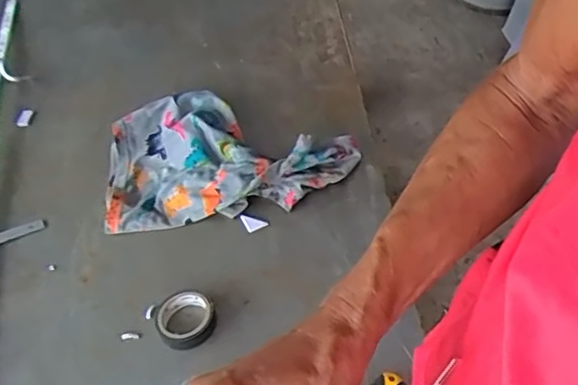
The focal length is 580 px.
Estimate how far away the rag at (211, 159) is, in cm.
71.5
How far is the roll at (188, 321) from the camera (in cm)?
55.7
